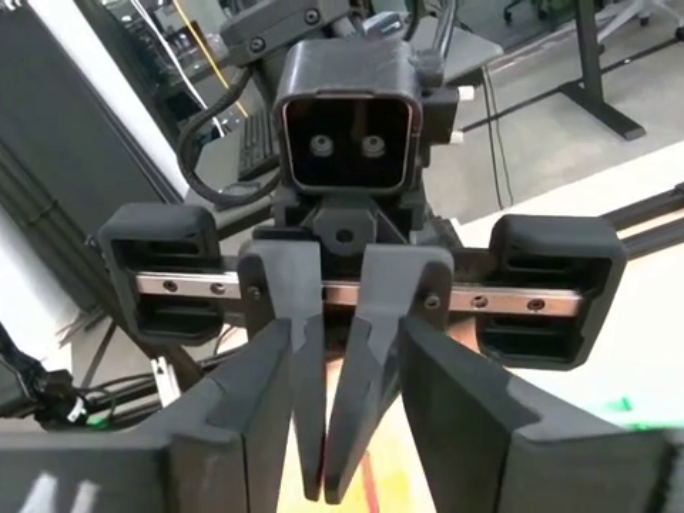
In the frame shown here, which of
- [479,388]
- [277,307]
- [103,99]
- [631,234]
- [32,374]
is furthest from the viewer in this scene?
[103,99]

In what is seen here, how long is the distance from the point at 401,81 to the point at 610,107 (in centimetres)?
272.4

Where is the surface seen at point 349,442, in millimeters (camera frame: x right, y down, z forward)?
(2, 53, 132)

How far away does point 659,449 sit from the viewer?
3.9 centimetres

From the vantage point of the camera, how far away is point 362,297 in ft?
0.51

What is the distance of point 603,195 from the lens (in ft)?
2.22

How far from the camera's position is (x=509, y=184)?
228.5 cm

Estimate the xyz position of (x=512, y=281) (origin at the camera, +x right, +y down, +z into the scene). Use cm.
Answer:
(6.3, 0.9, 17.7)

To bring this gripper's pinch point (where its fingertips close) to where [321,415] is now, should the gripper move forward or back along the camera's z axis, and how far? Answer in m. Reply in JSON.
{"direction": "forward", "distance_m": 0.028}

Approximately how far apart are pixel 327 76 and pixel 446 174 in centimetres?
253.3

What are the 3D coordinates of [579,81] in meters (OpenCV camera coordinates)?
(1.345, -0.995, 2.721)

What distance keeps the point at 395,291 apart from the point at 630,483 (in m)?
0.11

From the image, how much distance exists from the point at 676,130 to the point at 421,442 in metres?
2.54

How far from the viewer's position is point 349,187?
0.588ft

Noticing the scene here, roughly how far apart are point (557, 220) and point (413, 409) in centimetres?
11.3

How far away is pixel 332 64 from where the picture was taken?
0.525 feet

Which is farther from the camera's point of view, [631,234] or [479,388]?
[631,234]

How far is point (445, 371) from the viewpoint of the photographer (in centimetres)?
7.9

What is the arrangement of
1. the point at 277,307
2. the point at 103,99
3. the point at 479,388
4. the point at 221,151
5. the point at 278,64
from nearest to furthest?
the point at 479,388 → the point at 277,307 → the point at 278,64 → the point at 221,151 → the point at 103,99

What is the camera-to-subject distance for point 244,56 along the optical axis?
0.731 ft

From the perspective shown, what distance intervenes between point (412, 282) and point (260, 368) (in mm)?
84

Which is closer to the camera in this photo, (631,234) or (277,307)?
(277,307)

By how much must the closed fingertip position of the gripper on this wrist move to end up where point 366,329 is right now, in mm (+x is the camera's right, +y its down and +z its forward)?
(6, 5, 40)

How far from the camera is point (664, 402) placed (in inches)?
17.27

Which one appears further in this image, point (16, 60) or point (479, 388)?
point (16, 60)

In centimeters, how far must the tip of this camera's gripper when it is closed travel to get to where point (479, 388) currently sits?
4.2

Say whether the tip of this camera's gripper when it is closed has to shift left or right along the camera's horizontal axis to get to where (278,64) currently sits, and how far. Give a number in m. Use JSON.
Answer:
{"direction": "left", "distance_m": 0.034}
